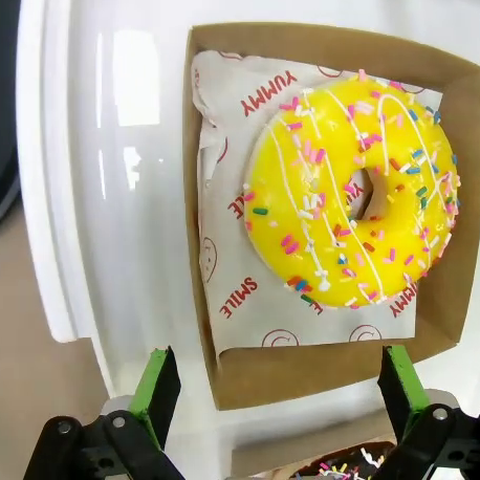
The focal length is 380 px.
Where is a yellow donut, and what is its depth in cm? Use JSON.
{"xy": [362, 123], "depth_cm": 13.9}
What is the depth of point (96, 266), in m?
0.144
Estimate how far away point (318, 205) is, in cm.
14.1
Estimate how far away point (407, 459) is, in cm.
7.3
